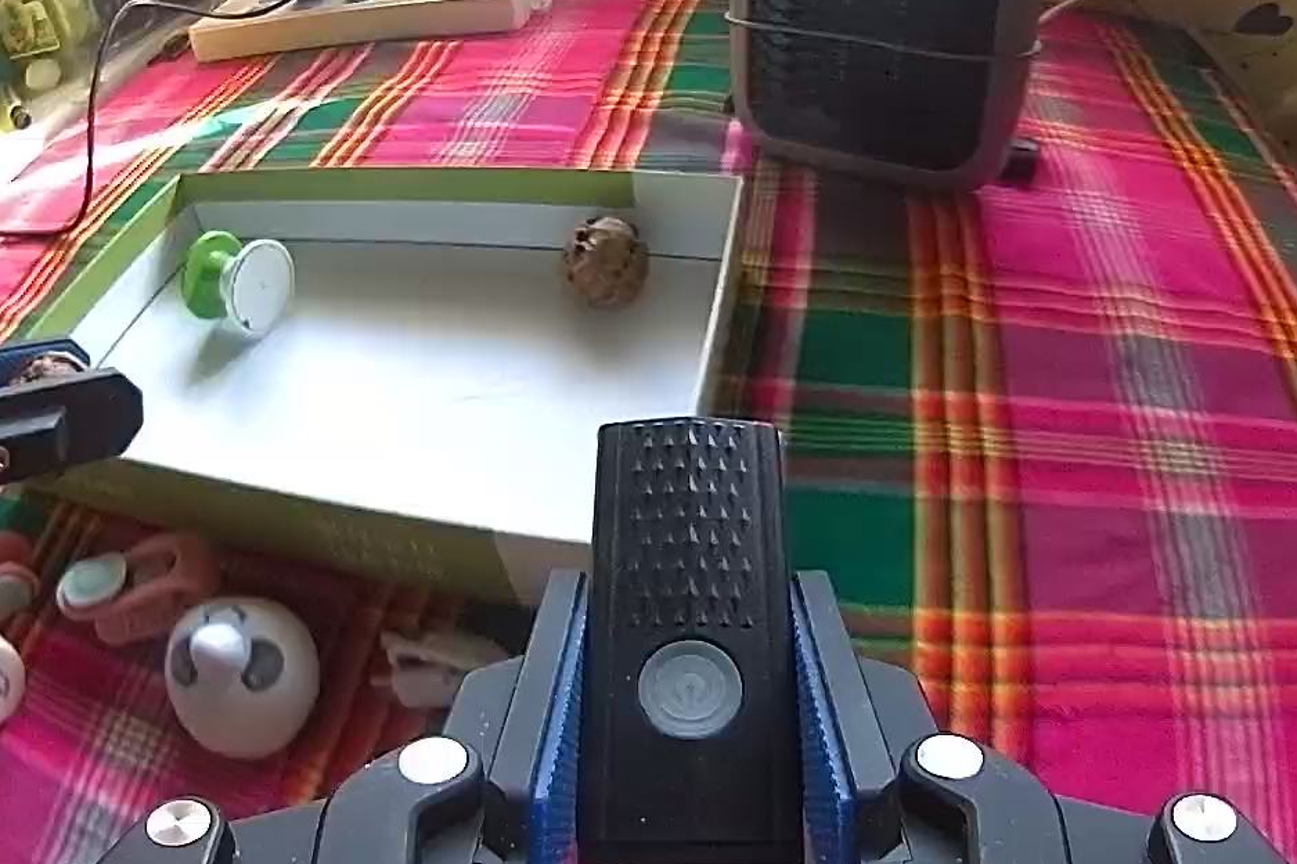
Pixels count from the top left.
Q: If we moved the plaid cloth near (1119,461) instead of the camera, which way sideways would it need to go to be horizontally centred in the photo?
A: left
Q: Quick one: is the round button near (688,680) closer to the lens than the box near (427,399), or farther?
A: closer
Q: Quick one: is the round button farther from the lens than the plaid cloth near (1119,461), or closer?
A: closer
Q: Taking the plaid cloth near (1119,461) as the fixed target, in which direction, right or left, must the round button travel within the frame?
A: right
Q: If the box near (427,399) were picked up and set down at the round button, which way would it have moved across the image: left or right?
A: right
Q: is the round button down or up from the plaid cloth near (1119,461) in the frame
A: down
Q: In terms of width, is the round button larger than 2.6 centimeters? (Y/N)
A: N.
